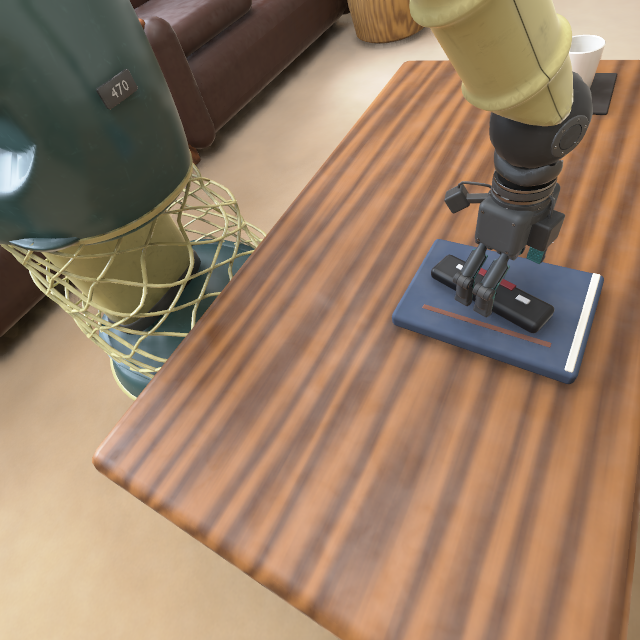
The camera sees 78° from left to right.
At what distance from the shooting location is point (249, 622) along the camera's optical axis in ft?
2.65

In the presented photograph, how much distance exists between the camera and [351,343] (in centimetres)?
63.4

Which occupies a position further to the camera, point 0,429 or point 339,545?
point 0,429

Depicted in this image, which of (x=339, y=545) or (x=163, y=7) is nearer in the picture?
(x=339, y=545)

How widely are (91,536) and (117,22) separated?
3.524 ft

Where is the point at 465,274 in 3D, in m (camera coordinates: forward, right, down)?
(0.504, 0.185, -0.058)

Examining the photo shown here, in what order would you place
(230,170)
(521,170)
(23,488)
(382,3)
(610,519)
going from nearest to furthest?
(521,170), (610,519), (23,488), (230,170), (382,3)

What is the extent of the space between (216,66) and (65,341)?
4.553 feet

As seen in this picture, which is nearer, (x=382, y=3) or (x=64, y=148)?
(x=64, y=148)

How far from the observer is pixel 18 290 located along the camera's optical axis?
1342 mm

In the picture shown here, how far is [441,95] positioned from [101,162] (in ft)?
2.84

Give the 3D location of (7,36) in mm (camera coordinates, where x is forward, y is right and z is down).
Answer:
(451, -356, -323)

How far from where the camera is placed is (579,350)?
1.717 feet

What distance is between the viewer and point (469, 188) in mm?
800

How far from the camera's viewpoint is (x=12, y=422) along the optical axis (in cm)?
123.7

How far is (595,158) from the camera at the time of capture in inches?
30.67

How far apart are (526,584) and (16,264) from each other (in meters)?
1.59

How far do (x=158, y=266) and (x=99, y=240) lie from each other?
0.34 m

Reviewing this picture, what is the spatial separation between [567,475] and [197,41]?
2.12 m

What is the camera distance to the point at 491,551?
43.6 cm

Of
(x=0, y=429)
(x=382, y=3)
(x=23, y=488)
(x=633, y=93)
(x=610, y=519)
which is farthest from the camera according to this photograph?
(x=382, y=3)

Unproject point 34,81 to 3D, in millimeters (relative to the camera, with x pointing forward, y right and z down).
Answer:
(485, -350, -292)

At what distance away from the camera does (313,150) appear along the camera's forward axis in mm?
1839
